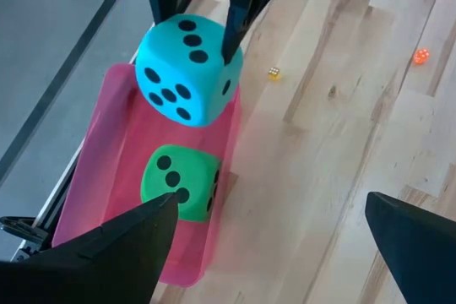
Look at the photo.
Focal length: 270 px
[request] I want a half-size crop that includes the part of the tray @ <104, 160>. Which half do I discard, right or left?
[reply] Right
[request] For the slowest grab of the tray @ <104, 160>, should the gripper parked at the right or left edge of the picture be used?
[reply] Right
